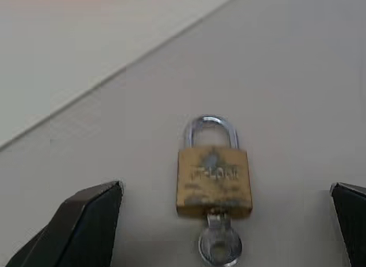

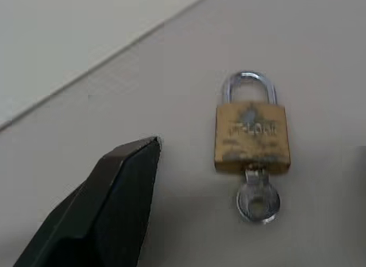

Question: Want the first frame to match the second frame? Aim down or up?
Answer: Down.

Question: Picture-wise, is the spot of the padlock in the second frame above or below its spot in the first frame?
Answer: Above.

